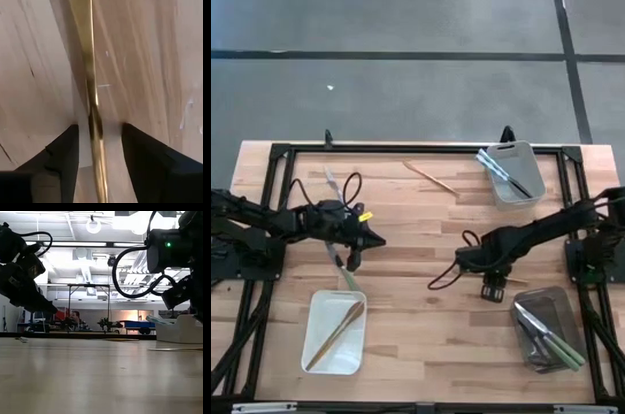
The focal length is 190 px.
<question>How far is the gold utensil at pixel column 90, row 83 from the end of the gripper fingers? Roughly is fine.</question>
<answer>3 centimeters</answer>
